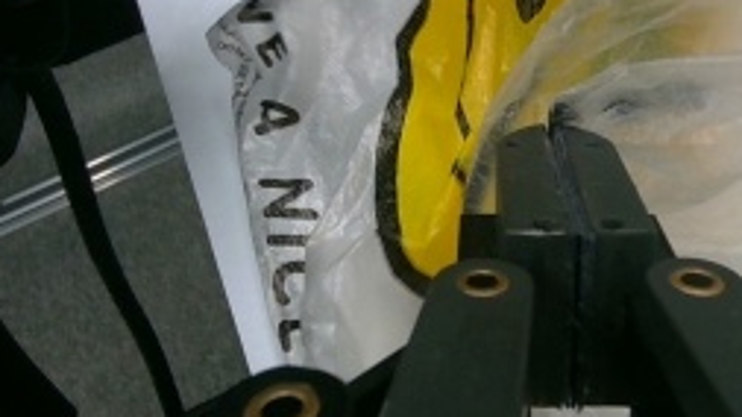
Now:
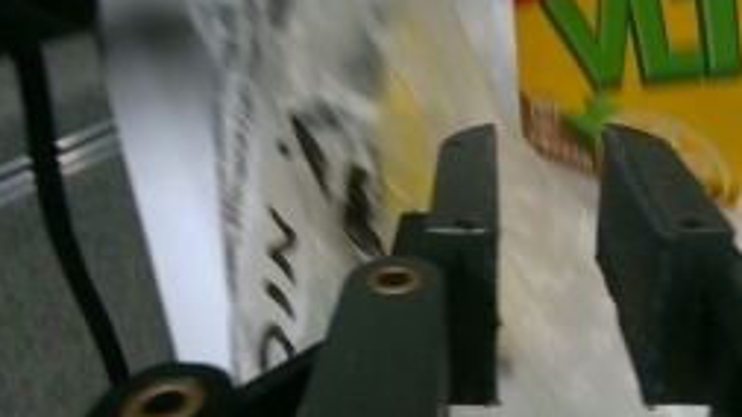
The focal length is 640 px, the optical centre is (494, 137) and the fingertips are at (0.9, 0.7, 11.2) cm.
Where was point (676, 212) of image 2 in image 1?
[601, 213]
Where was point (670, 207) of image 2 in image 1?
[596, 207]
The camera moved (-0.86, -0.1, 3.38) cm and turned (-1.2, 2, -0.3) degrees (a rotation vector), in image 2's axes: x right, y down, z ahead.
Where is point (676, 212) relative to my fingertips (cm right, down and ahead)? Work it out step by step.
In image 1: (601, 213)
Lens distortion: small
With the camera's turn undone = (601, 213) rotated by (1.2, -2, 0.3) degrees = (578, 200)
Parallax in x = 578 - 676 = -98 px
Pixels from centre = 578 - 494 = 84 px
Depth = (focal length * move right - pixels from centre * move ahead) / parallax = (640 * (-0.86) - 84 * 3.38) / (-98) = (-550.4 - 283.92) / (-98) = -834.32 / (-98) = 8.5 cm
Right of the camera = (x - centre x) * depth / focal length = (676 - 494) * 8.5 / 640 = 2.4 cm
Down from the camera = (y - centre y) * depth / focal length = (212 - 137) * 8.5 / 640 = 1.0 cm
Offset = (right, down, depth) - fingertips = (2.4, 1.0, 8.5) - (0.9, 0.7, 11.2) = (1.5, 0.3, -2.7) cm
Would the fingertips close on that exact spot? maybe
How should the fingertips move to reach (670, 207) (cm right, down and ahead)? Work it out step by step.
In image 1: (596, 207)
Lens distortion: small
With the camera's turn undone = (596, 207) rotated by (1.2, -2, 0.3) degrees = (573, 194)
Parallax in x = 573 - 670 = -97 px
Pixels from centre = 573 - 494 = 79 px
Depth = (focal length * move right - pixels from centre * move ahead) / parallax = (640 * (-0.86) - 79 * 3.38) / (-97) = (-550.4 - 267.02) / (-97) = -817.42 / (-97) = 8.4 cm
Right of the camera = (x - centre x) * depth / focal length = (670 - 494) * 8.4 / 640 = 2.3 cm
Down from the camera = (y - centre y) * depth / focal length = (207 - 137) * 8.4 / 640 = 0.9 cm
Offset = (right, down, depth) - fingertips = (2.3, 0.9, 8.4) - (0.9, 0.7, 11.2) = (1.4, 0.2, -2.8) cm
Would the fingertips close on that exact spot? maybe
